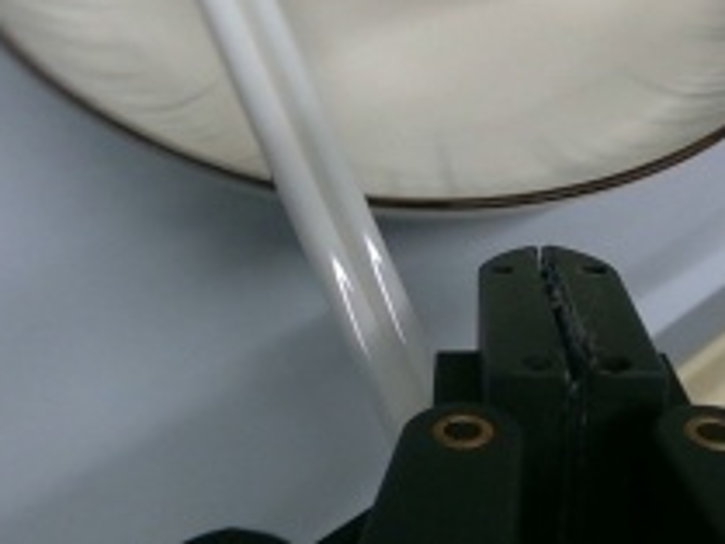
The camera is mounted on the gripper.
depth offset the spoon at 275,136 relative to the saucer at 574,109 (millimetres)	-23
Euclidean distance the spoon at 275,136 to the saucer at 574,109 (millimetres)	63
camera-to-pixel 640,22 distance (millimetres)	159
